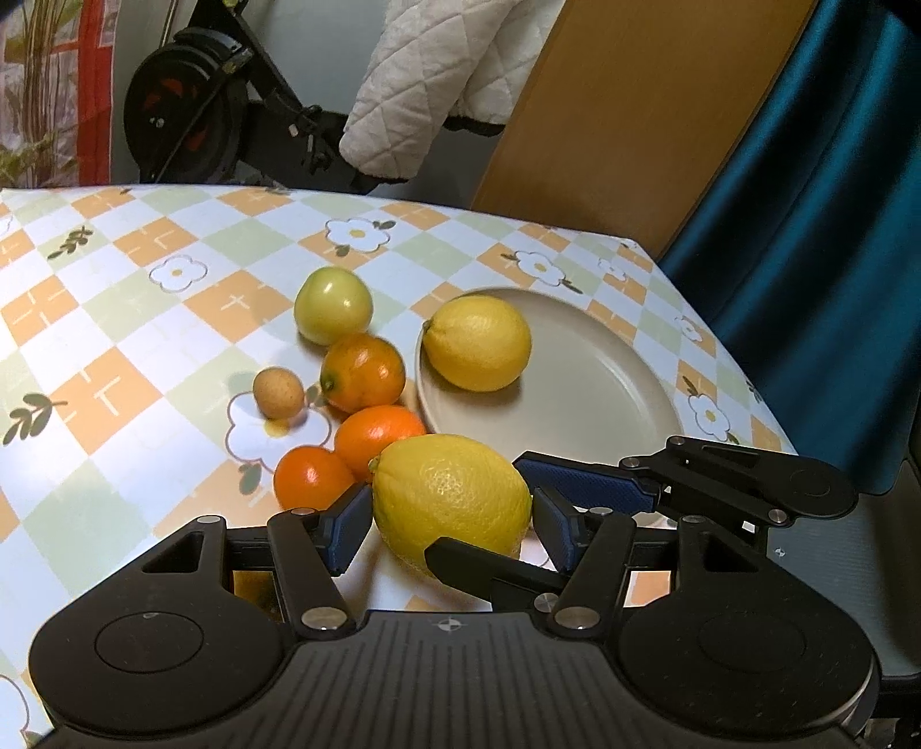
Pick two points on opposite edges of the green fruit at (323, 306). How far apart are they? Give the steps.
Actual size ≈ 4.6 cm
Endpoints: (294, 318), (369, 289)
Size in the image = sqrt((369 - 294)^2 + (318 - 289)^2) = 80 px
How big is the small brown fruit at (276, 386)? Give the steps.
Actual size ≈ 2.8 cm
Endpoints: (270, 367), (289, 421)
Size in the image = sqrt((289 - 270)^2 + (421 - 367)^2) = 57 px
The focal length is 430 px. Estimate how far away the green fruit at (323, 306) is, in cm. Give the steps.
Distance from the camera = focal length * actual size / size in the image = 430 * 4.6 / 80 = 24.7 cm
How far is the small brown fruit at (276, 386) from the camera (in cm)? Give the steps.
Distance from the camera = focal length * actual size / size in the image = 430 * 2.8 / 57 = 21.1 cm
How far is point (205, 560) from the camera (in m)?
0.070
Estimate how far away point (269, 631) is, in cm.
5.3
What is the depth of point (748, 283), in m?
0.495
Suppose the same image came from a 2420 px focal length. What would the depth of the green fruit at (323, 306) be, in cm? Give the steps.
Distance from the camera = focal length * actual size / size in the image = 2420 * 4.6 / 80 = 139.2 cm
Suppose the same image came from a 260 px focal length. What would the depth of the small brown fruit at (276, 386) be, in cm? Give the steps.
Distance from the camera = focal length * actual size / size in the image = 260 * 2.8 / 57 = 12.8 cm
